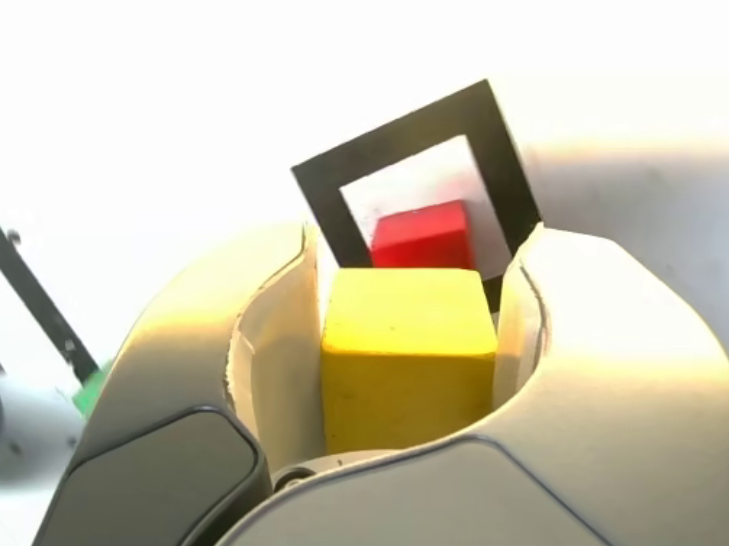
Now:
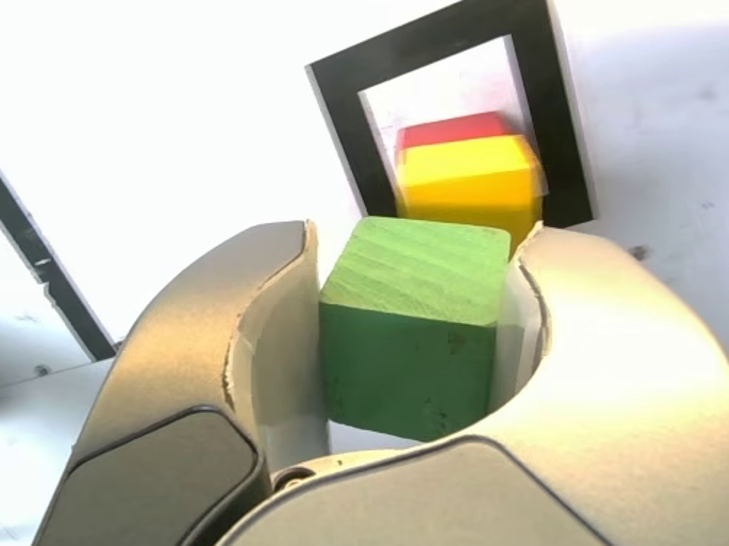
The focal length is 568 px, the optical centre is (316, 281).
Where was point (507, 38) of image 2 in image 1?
[463, 138]
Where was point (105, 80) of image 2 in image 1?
[117, 188]
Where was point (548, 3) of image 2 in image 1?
[498, 105]
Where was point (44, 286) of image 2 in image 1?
[71, 365]
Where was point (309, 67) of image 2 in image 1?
[294, 169]
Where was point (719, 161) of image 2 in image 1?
[672, 232]
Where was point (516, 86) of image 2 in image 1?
[476, 176]
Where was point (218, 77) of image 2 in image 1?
[214, 181]
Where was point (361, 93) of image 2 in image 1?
[342, 189]
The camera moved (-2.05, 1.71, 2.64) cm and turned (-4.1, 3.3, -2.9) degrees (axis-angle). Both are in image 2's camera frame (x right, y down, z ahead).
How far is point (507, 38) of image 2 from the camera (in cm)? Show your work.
In image 1: (463, 138)
Lens distortion: small
Without the rotation = (463, 138) rotated by (4.1, -3.3, 2.9) degrees = (439, 103)
Disparity in x = 439 - 507 = -68 px
Pixels from centre = 439 - 316 = 123 px
Depth = (focal length × move right - pixels from centre × move ahead) / disparity = (568 × (-2.05) - 123 × 2.64) / (-68) = (-1164.4 - 324.72) / (-68) = -1489.12 / (-68) = 21.9 cm
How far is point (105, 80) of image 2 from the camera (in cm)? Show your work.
In image 1: (117, 188)
Lens distortion: small
Without the rotation = (117, 188) rotated by (4.1, -3.3, 2.9) degrees = (82, 132)
Disparity in y = 132 - 80 = 52 px
Pixels from centre = 132 - 281 = -149 px
Depth = (focal length × move down - pixels from centre × move ahead) / disparity = (568 × 1.71 - (-149) × 2.64) / 52 = (971.28 - (-393.36)) / 52 = 1364.64 / 52 = 26.2 cm
